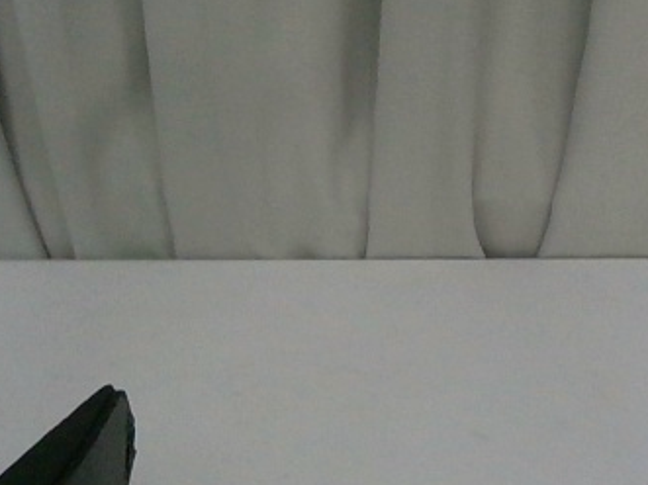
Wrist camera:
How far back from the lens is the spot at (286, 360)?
around 50.4 centimeters

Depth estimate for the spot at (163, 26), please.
around 45.9 centimeters

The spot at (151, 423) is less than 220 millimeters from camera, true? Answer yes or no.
no

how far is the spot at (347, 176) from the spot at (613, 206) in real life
around 19.0 centimeters

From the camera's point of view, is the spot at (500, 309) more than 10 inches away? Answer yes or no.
yes

